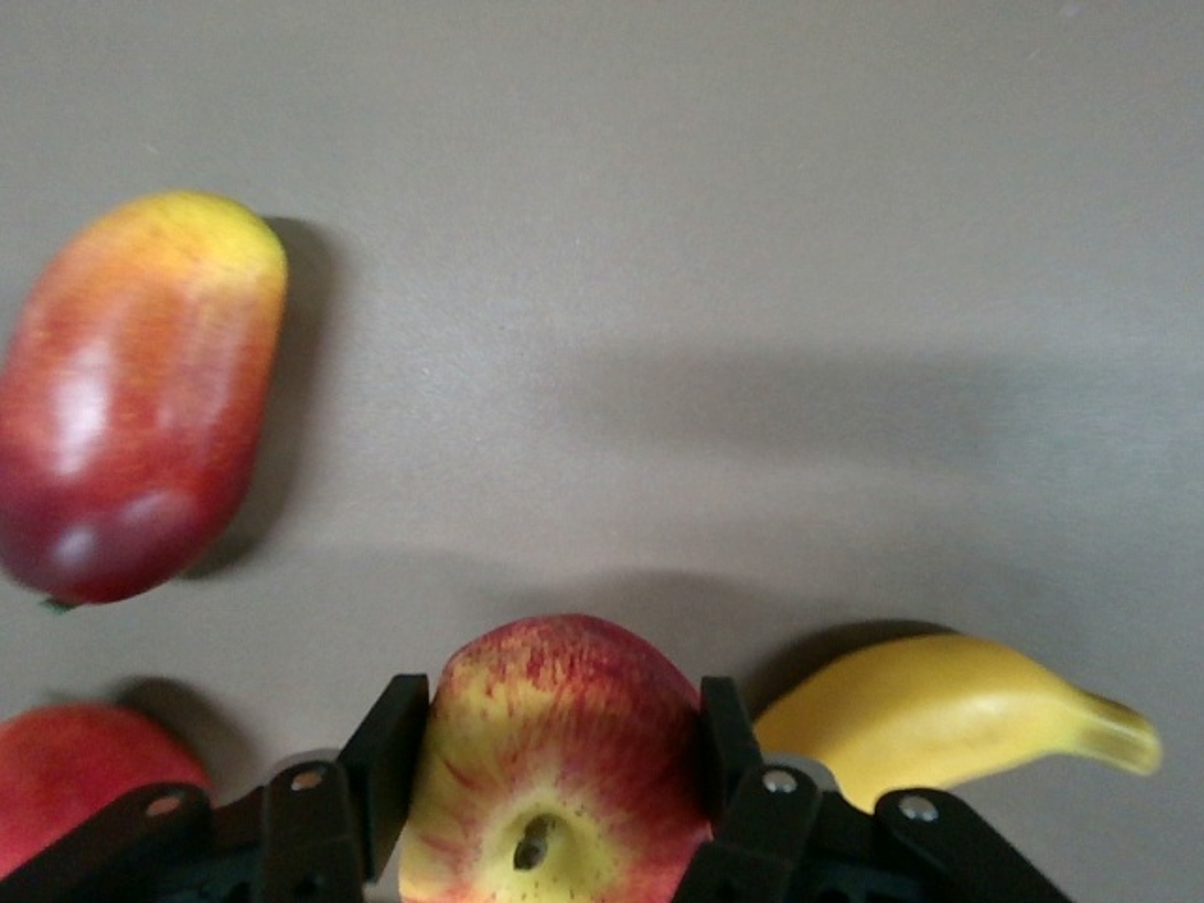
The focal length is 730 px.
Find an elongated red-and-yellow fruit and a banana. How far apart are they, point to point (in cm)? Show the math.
Elongated red-and-yellow fruit: at (132, 396), depth ~ 18.0 cm
Banana: at (941, 712), depth ~ 19.4 cm
Offset across the image ~ 22.4 cm
Depth offset = 19.4 - 18.0 = 1.4 cm
Total distance = sqrt(offset across the image**2 + depth offset**2) = sqrt(22.4**2 + 1.4**2) = 22.4 cm
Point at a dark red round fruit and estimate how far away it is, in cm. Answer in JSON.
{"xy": [76, 781], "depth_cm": 19.6}
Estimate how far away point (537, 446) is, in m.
0.227
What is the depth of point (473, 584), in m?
0.232
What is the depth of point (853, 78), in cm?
21.0
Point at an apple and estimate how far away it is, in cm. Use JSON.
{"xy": [555, 751], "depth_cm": 13.5}
